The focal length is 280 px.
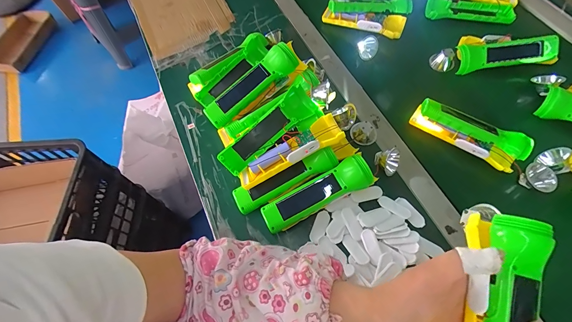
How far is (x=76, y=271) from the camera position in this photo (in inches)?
8.48

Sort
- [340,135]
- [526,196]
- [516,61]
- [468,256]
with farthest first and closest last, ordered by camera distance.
[516,61] > [526,196] > [340,135] > [468,256]

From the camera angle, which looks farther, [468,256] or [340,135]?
[340,135]

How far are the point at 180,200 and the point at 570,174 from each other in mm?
1009

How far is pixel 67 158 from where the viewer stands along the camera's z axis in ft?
2.148

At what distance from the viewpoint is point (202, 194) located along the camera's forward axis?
1.510 ft

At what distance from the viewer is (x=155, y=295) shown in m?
0.269

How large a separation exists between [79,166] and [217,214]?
1.167ft

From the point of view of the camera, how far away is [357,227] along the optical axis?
1.333 feet

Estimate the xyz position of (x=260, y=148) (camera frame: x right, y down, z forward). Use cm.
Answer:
(-3.8, -1.9, 42.0)

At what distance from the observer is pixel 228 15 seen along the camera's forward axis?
23.91 inches

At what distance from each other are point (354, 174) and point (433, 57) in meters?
0.315

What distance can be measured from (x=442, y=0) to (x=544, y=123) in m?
0.306

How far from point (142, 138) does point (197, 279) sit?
601 millimetres

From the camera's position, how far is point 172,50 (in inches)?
24.92

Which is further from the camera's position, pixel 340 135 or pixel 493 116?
pixel 493 116

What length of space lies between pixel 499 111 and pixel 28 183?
1.068 metres

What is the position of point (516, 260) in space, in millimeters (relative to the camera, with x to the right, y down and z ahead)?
(188, 81, 232)

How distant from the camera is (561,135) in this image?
476 mm

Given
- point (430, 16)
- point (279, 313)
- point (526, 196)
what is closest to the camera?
point (279, 313)

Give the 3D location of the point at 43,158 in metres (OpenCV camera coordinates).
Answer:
(-0.556, -0.006, 0.652)

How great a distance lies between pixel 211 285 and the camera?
306 mm

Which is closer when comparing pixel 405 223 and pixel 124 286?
pixel 124 286
